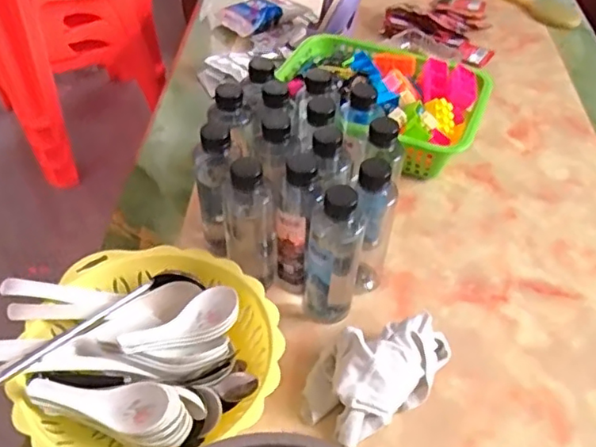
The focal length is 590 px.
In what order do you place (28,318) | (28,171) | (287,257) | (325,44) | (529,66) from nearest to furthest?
(28,318), (287,257), (325,44), (529,66), (28,171)

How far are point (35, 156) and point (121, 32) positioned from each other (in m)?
0.380

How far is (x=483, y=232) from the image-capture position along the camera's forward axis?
76.9 centimetres

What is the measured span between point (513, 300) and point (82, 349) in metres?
0.477

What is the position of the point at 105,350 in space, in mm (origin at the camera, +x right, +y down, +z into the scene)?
(-184, 121, 565)

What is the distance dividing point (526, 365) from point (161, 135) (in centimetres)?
60.3

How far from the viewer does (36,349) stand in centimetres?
54.6

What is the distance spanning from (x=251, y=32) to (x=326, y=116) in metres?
0.513

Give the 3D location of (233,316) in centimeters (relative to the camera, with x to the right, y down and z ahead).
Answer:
(-6.6, 9.5, 60.2)

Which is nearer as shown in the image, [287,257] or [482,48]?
[287,257]

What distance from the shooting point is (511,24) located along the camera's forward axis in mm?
1164

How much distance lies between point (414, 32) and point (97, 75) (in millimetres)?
1300

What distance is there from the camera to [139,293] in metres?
0.618

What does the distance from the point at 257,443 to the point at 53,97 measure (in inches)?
44.56

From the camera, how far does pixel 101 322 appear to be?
0.590 m

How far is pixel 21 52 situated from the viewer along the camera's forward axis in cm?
130.5

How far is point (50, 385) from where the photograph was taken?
52.7 centimetres

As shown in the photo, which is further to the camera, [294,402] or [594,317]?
[594,317]

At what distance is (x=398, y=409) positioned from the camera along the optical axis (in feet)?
1.933

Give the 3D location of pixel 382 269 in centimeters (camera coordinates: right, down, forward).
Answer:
(10.3, 5.5, 72.0)

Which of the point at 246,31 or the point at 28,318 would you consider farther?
the point at 246,31

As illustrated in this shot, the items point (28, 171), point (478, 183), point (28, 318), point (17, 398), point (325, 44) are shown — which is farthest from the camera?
point (28, 171)

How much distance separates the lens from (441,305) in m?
0.692
